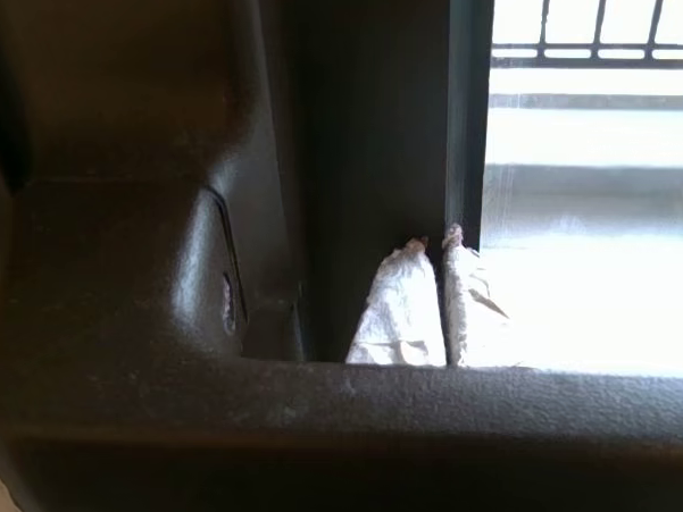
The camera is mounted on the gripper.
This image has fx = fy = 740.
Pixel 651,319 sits one hundred sixty centimetres from the camera.
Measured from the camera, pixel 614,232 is one hundred seventy-nine centimetres away.
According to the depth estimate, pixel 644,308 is one hundred sixty-four centimetres from the camera.
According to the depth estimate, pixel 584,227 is one hundred eighty centimetres from the camera.
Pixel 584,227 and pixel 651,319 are thirty centimetres apart.
